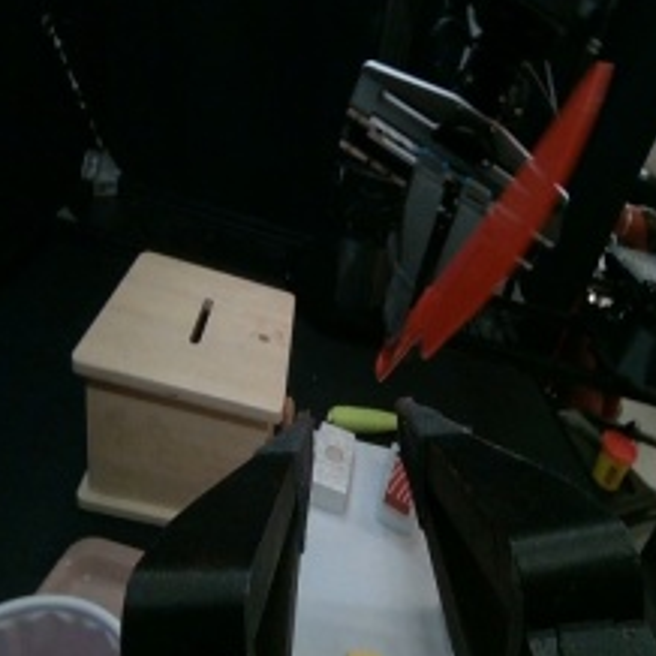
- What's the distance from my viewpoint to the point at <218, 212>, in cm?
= 81.1
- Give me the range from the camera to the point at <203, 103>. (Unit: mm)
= 750
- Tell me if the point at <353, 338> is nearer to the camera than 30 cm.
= nope
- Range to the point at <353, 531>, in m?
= 0.418
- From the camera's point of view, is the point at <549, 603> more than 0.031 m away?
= yep
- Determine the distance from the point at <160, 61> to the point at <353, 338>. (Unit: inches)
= 16.9
